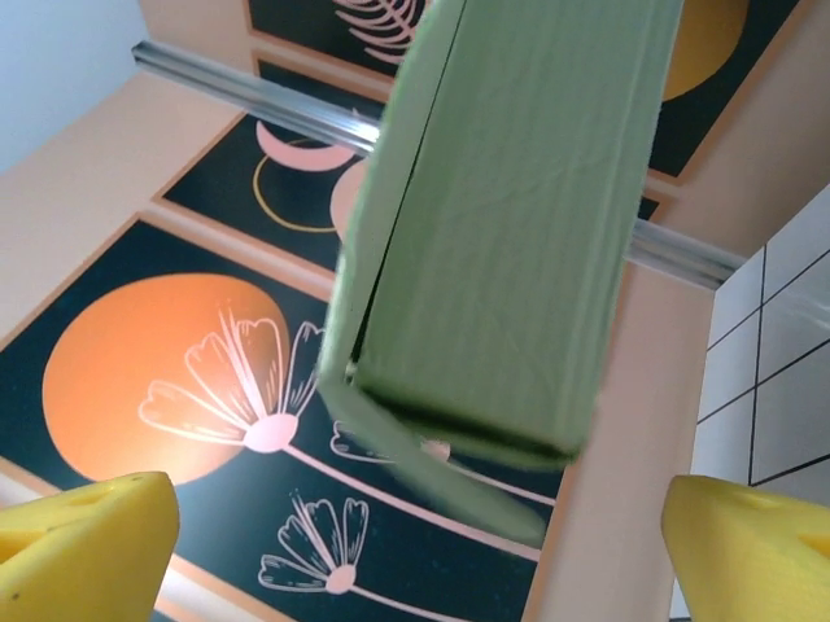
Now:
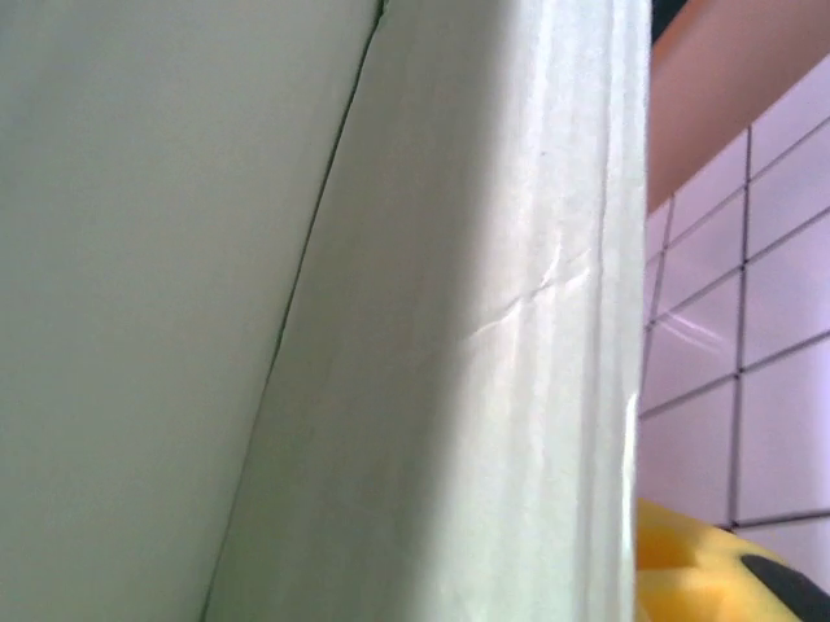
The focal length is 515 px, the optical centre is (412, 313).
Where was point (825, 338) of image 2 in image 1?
out of view
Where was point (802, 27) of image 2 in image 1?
out of view
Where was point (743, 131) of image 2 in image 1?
out of view
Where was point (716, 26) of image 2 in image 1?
out of view
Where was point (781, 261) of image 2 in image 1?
out of view
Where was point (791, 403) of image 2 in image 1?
out of view
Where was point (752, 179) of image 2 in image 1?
out of view
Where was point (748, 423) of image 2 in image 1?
out of view
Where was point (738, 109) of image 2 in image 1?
out of view
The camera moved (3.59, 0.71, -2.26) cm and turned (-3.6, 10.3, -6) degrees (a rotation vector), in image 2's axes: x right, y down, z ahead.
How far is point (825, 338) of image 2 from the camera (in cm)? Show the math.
In image 1: out of view, so can't triangulate
Depth by eye ≈ 27.1 cm
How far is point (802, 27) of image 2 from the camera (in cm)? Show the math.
In image 1: out of view, so can't triangulate
Depth by eye ≈ 45.1 cm
